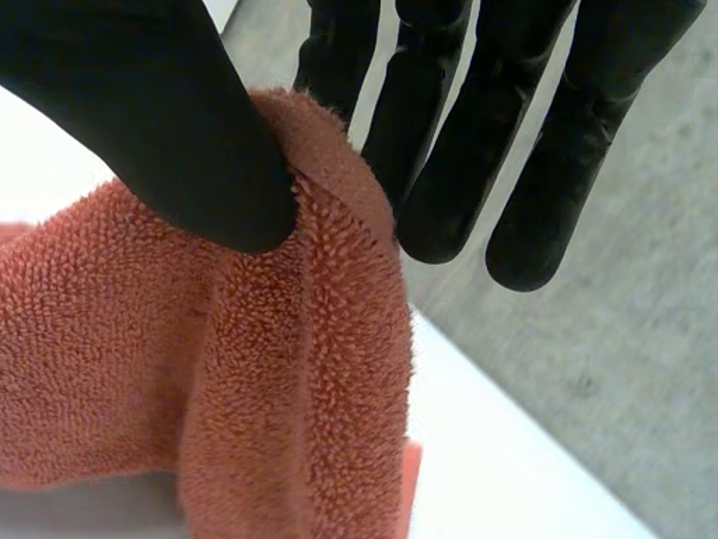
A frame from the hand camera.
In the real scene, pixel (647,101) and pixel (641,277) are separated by 19.3 centimeters, point to point.
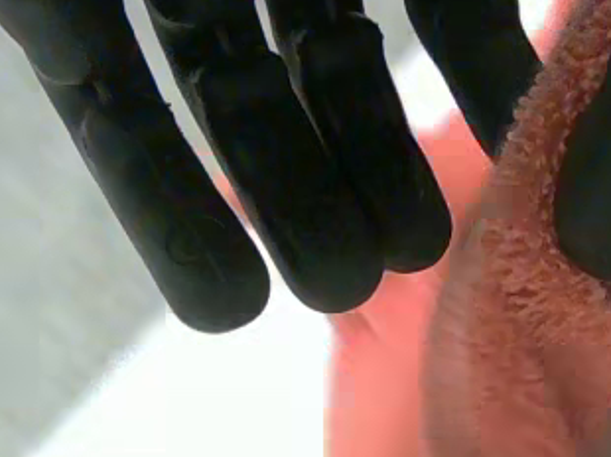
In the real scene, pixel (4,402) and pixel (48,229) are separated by 14.4 centimeters, point to point.
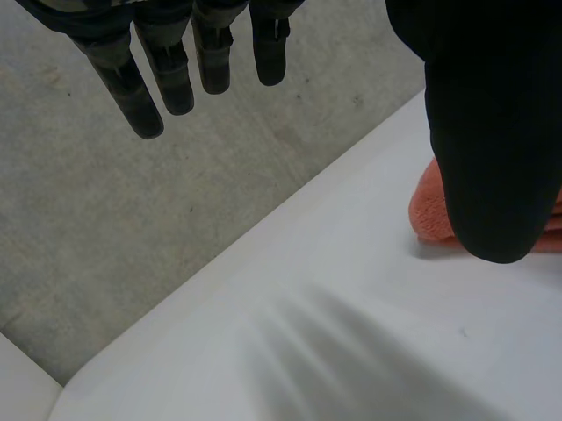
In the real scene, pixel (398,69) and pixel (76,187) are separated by 69.7 centimeters, point to point.
